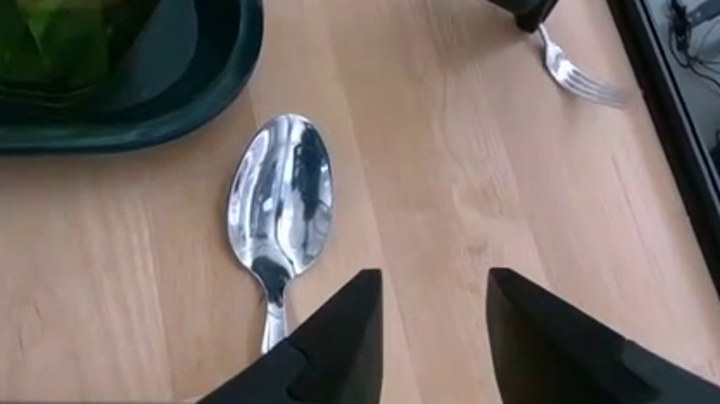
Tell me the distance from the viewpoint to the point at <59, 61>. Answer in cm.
16.5 centimetres.
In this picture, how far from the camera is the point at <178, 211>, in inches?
7.8 inches.
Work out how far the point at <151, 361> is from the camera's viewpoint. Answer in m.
0.179 metres.
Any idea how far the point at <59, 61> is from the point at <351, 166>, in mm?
116 millimetres.
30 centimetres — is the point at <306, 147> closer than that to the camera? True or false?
True.
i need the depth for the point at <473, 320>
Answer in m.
0.249 metres.
